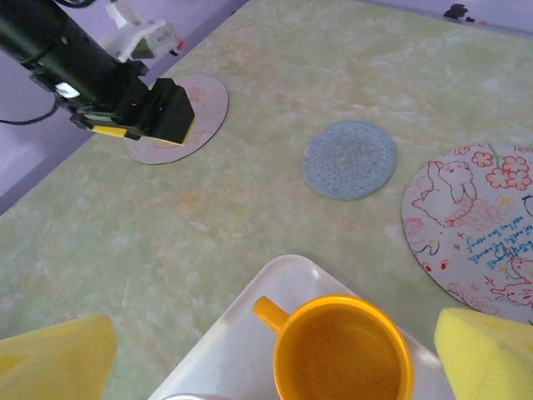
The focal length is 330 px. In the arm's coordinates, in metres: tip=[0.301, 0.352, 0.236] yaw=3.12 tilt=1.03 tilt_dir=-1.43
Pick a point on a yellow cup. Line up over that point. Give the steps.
Yellow cup: at (342, 359)
Going straight down, the gripper lands at: (345, 380)
Error right in the image: about -0.001 m
Error up in the image: about 0.015 m
Image right, in the arm's axes = (cos(yaw), sin(yaw)) = (cos(3.12), sin(3.12)) = (-1.000, 0.022)
Image up, in the arm's axes = (-sin(yaw), cos(yaw)) = (-0.022, -1.000)
Move = error right * image right + error up * image up = -0.001 * (-1.000, 0.022) + 0.015 * (-0.022, -1.000) = (0.001, -0.015) m
Target = tip + move = (0.301, 0.352) + (0.001, -0.015) = (0.302, 0.337) m
Distance to move = sqrt(0.001^2 + (-0.015)^2) = 0.015 m
Lined up before the move (within 0.02 m)? 0.015 < 0.02, so yes
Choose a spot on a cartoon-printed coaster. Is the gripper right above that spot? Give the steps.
Cartoon-printed coaster: at (475, 233)
Going straight down, the gripper lands at: (345, 380)
Error right in the image: about 0.134 m
Error up in the image: about 0.114 m
Image right, in the arm's axes = (cos(yaw), sin(yaw)) = (cos(3.12), sin(3.12)) = (-1.000, 0.022)
Image up, in the arm's axes = (-sin(yaw), cos(yaw)) = (-0.022, -1.000)
Move = error right * image right + error up * image up = 0.134 * (-1.000, 0.022) + 0.114 * (-0.022, -1.000) = (-0.137, -0.111) m
Target = tip + move = (0.301, 0.352) + (-0.137, -0.111) = (0.164, 0.241) m
Distance to move = sqrt((-0.137)^2 + (-0.111)^2) = 0.176 m
Lined up (within 0.02 m)? 0.176 >= 0.02, so no
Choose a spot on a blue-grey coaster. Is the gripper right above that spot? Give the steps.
Blue-grey coaster: at (350, 158)
Going straight down, the gripper lands at: (345, 380)
Error right in the image: about 0.036 m
Error up in the image: about 0.223 m
Image right, in the arm's axes = (cos(yaw), sin(yaw)) = (cos(3.12), sin(3.12)) = (-1.000, 0.022)
Image up, in the arm's axes = (-sin(yaw), cos(yaw)) = (-0.022, -1.000)
Move = error right * image right + error up * image up = 0.036 * (-1.000, 0.022) + 0.223 * (-0.022, -1.000) = (-0.041, -0.222) m
Target = tip + move = (0.301, 0.352) + (-0.041, -0.222) = (0.260, 0.130) m
Distance to move = sqrt((-0.041)^2 + (-0.222)^2) = 0.226 m
Lined up (within 0.02 m)? 0.226 >= 0.02, so no
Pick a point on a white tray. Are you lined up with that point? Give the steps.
White tray: at (221, 350)
Going straight down, the gripper lands at: (345, 380)
Error right in the image: about -0.114 m
Error up in the image: about 0.029 m
Image right, in the arm's axes = (cos(yaw), sin(yaw)) = (cos(3.12), sin(3.12)) = (-1.000, 0.022)
Image up, in the arm's axes = (-sin(yaw), cos(yaw)) = (-0.022, -1.000)
Move = error right * image right + error up * image up = -0.114 * (-1.000, 0.022) + 0.029 * (-0.022, -1.000) = (0.113, -0.032) m
Target = tip + move = (0.301, 0.352) + (0.113, -0.032) = (0.414, 0.320) m
Distance to move = sqrt(0.113^2 + (-0.032)^2) = 0.117 m
Lined up (within 0.02 m)? 0.117 >= 0.02, so no
